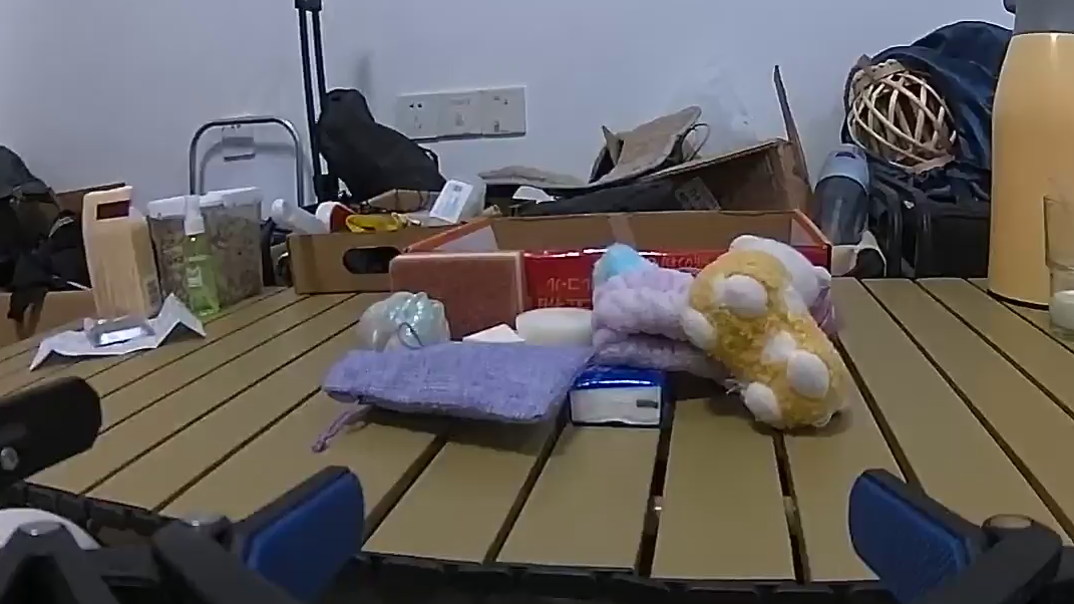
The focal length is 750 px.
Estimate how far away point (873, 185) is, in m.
0.878
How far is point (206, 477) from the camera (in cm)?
33.6
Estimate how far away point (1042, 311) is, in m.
0.572
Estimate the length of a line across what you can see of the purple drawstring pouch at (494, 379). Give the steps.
True size ≈ 14.4 cm
Opposite edges: (333, 399), (586, 368)
Apparent size = √((586 - 333)² + (399 - 368)²) = 255 px
